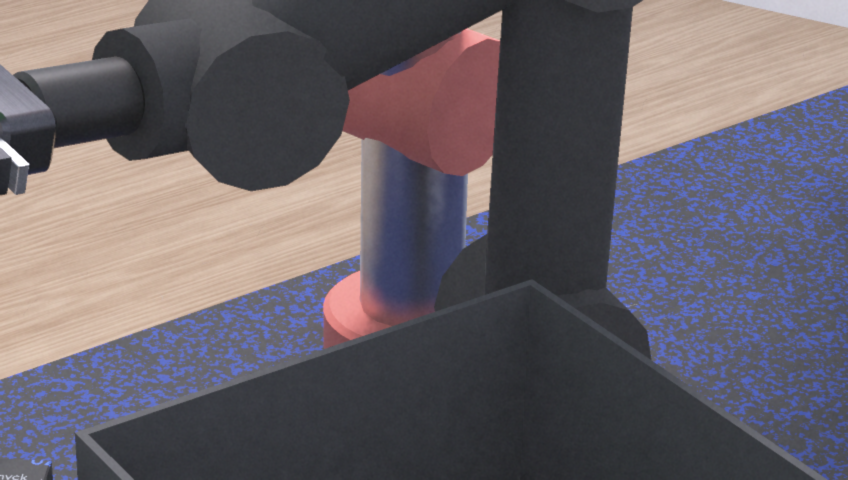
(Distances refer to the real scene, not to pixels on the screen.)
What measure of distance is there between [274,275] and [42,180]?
1.421 feet

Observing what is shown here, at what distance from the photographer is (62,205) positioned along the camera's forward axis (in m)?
3.107

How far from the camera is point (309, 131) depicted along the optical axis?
1.154 metres

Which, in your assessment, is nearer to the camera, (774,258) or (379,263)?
(379,263)

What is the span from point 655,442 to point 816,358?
17.68 inches

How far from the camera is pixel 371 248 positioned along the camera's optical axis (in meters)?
1.442

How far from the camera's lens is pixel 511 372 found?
115.2 centimetres

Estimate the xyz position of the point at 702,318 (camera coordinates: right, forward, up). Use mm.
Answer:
(193, 1545, -54)

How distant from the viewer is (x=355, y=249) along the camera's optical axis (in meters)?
3.015

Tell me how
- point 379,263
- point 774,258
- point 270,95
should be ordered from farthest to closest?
point 774,258
point 379,263
point 270,95

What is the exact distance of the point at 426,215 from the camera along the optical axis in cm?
141.6

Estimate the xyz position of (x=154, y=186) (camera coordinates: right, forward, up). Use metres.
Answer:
(-0.382, 3.164, 0.076)

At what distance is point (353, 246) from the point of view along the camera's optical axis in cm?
302.2

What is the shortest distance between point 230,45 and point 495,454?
0.837ft

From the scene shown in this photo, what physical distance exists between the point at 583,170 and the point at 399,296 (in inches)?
11.57

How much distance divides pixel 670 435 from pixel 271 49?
0.910 ft

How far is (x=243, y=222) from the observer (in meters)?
3.075

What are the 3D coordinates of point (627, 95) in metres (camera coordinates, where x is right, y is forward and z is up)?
(0.317, 3.475, 0.225)

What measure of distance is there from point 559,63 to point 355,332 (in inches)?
14.02

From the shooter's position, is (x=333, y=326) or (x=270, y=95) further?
(x=333, y=326)

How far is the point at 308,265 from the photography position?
2.972 m

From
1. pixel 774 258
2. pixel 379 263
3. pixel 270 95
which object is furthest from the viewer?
pixel 774 258
